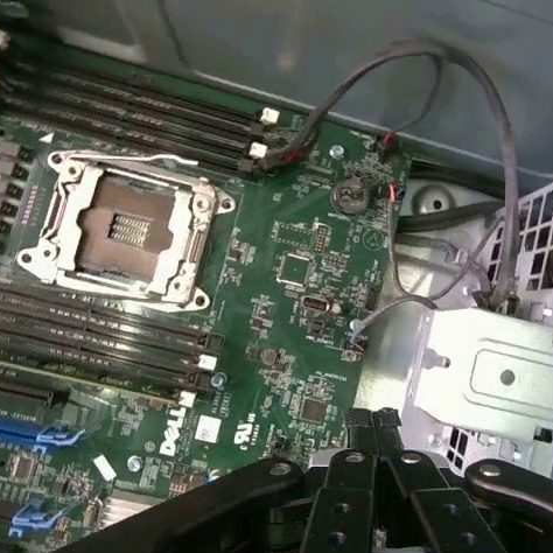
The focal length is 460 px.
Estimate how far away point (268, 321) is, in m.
0.26
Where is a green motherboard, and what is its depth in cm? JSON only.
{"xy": [168, 397], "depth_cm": 24.7}
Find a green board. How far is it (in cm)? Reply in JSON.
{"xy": [285, 247], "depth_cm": 26.1}
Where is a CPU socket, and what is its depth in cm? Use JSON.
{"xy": [125, 232], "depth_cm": 24.9}
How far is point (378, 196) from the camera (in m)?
0.27
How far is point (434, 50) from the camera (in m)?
0.18
